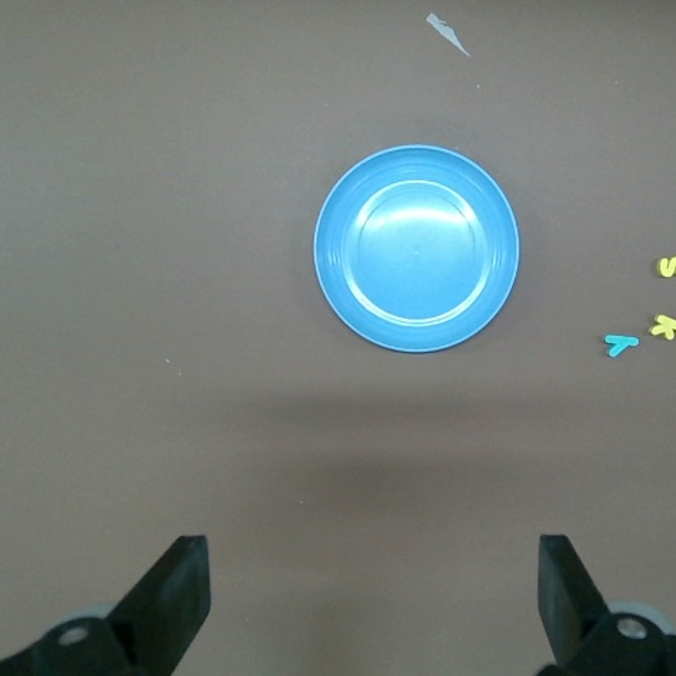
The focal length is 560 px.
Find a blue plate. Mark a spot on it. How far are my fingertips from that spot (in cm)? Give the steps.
Where the fingertips would meet: at (375, 547), depth ≈ 16.4 cm
Blue plate: at (417, 232), depth ≈ 55.2 cm
Forward = object depth − fingertip depth = 55.2 − 16.4 = 38.8 cm
Right of the fingertips ≈ 1.7 cm
Down from the fingertips ≈ -16.5 cm
Distance = √(forward² + right² + down²) = √(38.8² + 1.7² + (-16.5)²) = 42.2 cm
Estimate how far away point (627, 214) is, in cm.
56.2
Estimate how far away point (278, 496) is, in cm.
58.9
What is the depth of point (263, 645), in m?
0.608
